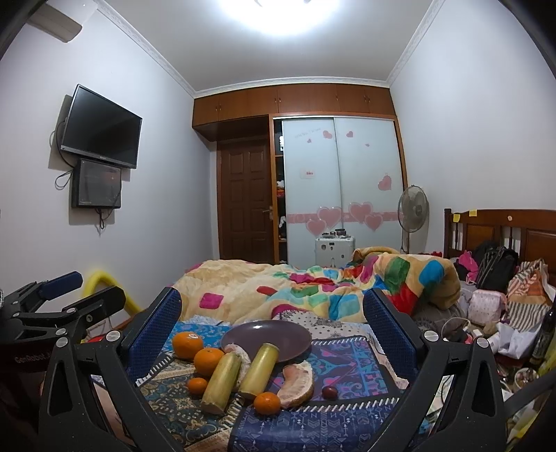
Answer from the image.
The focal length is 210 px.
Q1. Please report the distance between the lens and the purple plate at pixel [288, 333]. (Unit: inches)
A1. about 18.2 in

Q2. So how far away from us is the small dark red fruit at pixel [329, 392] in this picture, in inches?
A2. about 9.6 in

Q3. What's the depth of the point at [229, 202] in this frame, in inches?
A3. about 119.5 in

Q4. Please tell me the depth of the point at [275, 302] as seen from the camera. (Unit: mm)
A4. about 704 mm

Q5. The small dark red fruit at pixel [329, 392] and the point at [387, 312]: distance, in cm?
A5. about 25.8 cm

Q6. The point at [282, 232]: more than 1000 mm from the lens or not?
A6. yep

